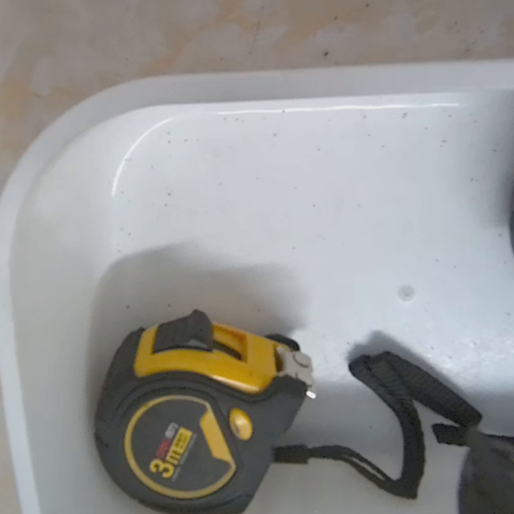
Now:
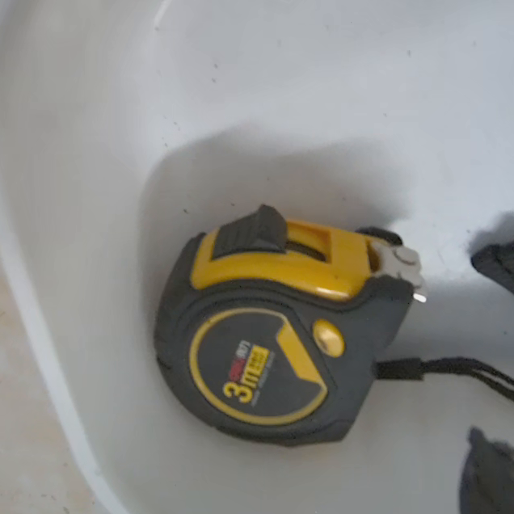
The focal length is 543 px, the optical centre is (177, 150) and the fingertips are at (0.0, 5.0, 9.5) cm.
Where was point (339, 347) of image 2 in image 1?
[248, 431]
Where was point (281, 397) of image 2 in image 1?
[198, 473]
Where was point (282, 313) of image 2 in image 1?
[206, 401]
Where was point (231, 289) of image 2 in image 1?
[167, 379]
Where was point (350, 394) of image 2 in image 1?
[252, 473]
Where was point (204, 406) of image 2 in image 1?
[131, 480]
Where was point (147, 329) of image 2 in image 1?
[88, 409]
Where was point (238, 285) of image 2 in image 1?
[172, 376]
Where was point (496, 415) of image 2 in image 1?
[360, 495]
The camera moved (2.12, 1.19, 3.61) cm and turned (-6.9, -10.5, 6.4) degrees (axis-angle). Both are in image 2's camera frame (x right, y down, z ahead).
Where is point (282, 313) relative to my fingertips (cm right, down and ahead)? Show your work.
Match in image 1: (206, 401)
Lens distortion: small
Corrected for the turn = (206, 401) rotated by (6.9, 10.5, -6.4) degrees = (328, 322)
Disparity in x = 328 − 282 = 46 px
Pixels from centre = 328 − 177 = 151 px
Depth = (focal length × move right − pixels from centre × move ahead) ÷ disparity = (543 × 2.12 − 151 × 3.61) ÷ 46 = (1151.16 − 545.11) ÷ 46 = 606.05 ÷ 46 = 13.2 cm
Right of the camera ≈ 2.5 cm
Down from the camera ≈ 3.7 cm
Offset = (right, down, depth) − fingertips = (2.5, 3.7, 13.2) − (0.0, 5.0, 9.5) = (2.5, -1.3, 3.7) cm
Would the fingertips close on that exact spot? no
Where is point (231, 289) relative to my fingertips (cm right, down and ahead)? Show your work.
Match in image 1: (167, 379)
Lens distortion: small
Corrected for the turn = (167, 379) rotated by (6.9, 10.5, -6.4) degrees = (287, 303)
Disparity in x = 287 − 231 = 56 px
Pixels from centre = 287 − 177 = 110 px
Depth = (focal length × move right − pixels from centre × move ahead) ÷ disparity = (543 × 2.12 − 110 × 3.61) ÷ 56 = (1151.16 − 397.1) ÷ 56 = 754.06 ÷ 56 = 13.5 cm
Right of the camera ≈ 1.3 cm
Down from the camera ≈ 3.2 cm
Offset = (right, down, depth) − fingertips = (1.3, 3.2, 13.5) − (0.0, 5.0, 9.5) = (1.3, -1.8, 4.0) cm
Would the fingertips close on that exact spot? no
